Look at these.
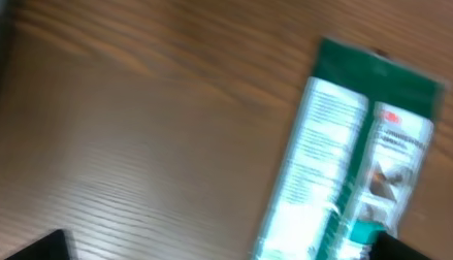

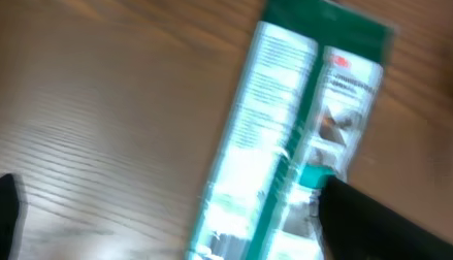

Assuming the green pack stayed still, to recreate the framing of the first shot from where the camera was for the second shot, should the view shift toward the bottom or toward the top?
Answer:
toward the top
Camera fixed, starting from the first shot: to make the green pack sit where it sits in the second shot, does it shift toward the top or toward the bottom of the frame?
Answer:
toward the top
